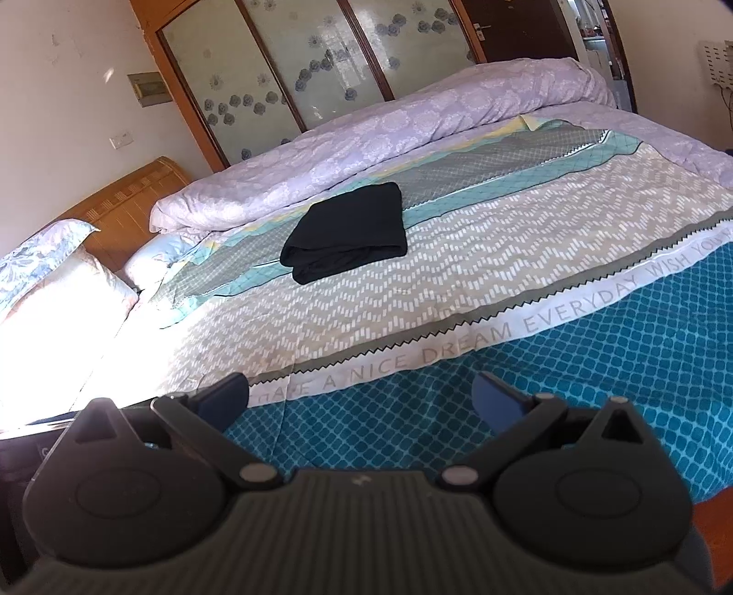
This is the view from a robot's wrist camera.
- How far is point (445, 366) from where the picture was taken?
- Approximately 0.301 m.
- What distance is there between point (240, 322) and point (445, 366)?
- 0.382 m
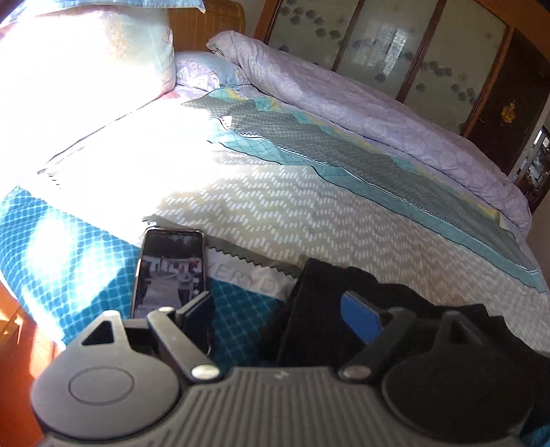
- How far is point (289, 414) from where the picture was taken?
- Approximately 0.046 m.
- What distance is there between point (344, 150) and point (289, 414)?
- 0.693 m
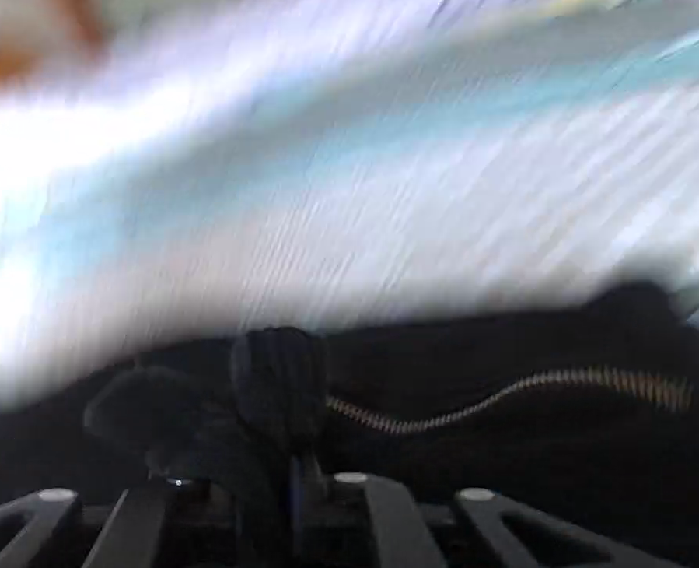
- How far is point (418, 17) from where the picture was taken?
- Approximately 0.874 m.
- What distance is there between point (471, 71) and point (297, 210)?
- 0.256 m
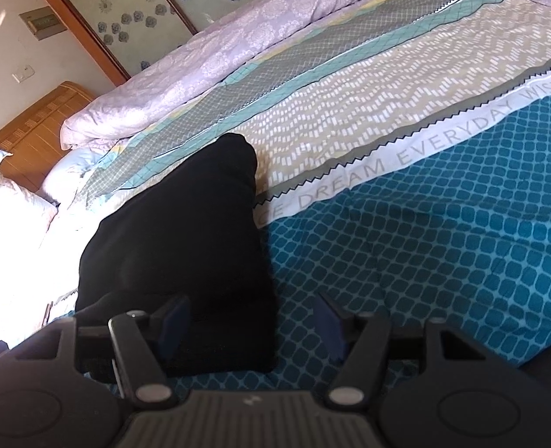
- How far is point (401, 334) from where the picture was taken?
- Approximately 0.087 m.
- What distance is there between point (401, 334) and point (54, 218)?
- 1.192 m
